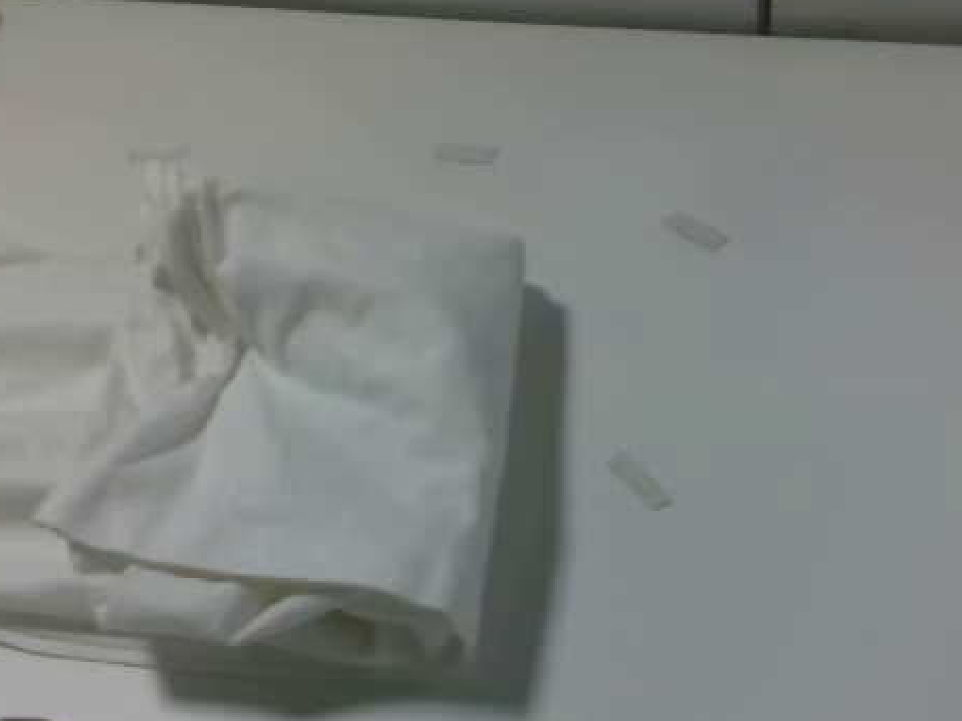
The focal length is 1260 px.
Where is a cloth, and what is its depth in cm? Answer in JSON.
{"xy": [223, 447], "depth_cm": 45.2}
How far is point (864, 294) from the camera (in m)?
0.525
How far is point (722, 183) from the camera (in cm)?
58.7
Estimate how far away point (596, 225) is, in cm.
57.7
